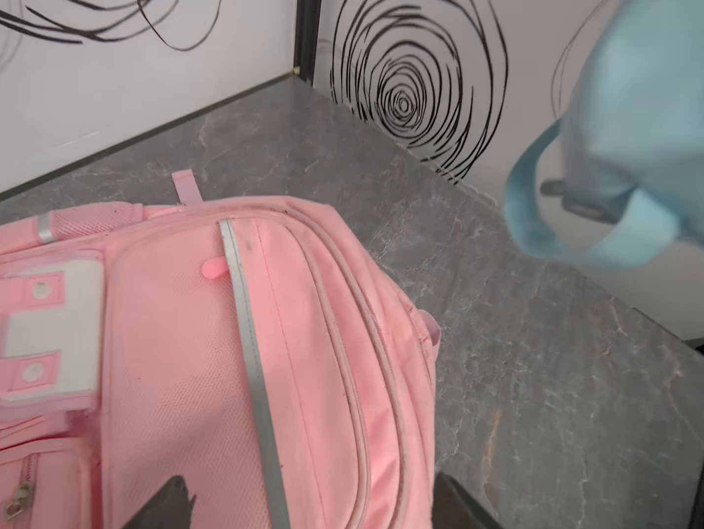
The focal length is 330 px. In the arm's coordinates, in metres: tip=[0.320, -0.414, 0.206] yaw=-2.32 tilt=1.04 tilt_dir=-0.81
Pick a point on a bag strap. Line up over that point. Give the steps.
Bag strap: pixel (647, 228)
Going straight down, the gripper lands at: (292, 509)
Error right in the image ≈ 0.115 m
Error up in the image ≈ 0.073 m
Image right, in the arm's axes = (cos(yaw), sin(yaw)) = (cos(-2.32), sin(-2.32)) = (-0.681, -0.732)
Image up, in the arm's axes = (-sin(yaw), cos(yaw)) = (0.732, -0.681)
Move = error right × image right + error up × image up = 0.115 × (-0.681, -0.732) + 0.073 × (0.732, -0.681) = (-0.025, -0.134) m
New position = tip + move = (0.320, -0.414) + (-0.025, -0.134) = (0.295, -0.548) m
Distance to move = √((-0.025)² + (-0.134)²) = 0.136 m
Lined up before the move (within 0.02 m)? 0.136 ≥ 0.02, so no
